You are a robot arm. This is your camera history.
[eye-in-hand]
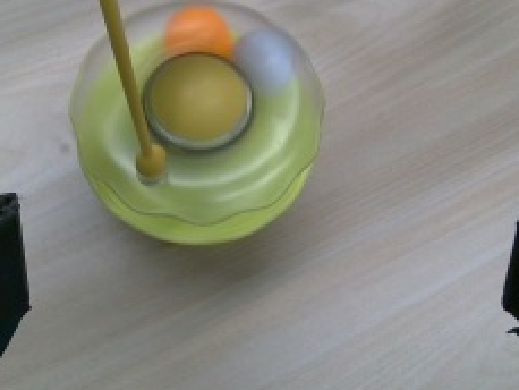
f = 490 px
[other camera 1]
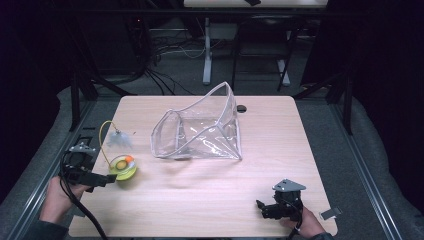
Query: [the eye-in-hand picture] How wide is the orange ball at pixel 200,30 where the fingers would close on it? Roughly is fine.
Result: 22 millimeters
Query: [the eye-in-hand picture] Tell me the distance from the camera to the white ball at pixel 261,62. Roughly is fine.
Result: 167 millimeters
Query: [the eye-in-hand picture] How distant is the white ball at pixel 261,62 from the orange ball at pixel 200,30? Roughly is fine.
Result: 24 millimeters
